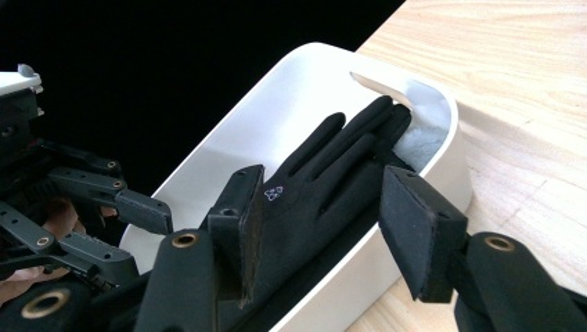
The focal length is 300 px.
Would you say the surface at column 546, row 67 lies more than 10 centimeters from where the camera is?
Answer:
yes
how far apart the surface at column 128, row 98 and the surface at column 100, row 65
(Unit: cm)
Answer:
roughly 8.9 centimeters
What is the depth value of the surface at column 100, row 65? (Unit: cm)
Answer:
roughly 67.7 centimeters
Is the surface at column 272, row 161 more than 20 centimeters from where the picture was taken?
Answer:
yes
